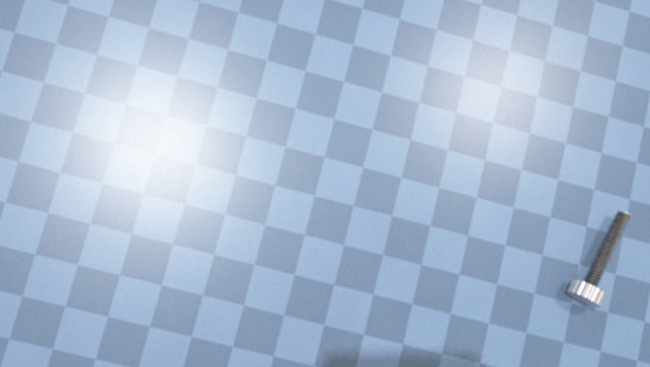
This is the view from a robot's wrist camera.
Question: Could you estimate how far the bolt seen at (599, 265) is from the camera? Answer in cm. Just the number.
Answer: 26.9

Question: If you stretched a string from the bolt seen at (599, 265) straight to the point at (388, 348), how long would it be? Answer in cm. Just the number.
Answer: 9.5

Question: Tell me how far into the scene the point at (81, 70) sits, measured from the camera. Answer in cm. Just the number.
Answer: 26.6

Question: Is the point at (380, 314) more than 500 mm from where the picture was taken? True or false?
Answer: false

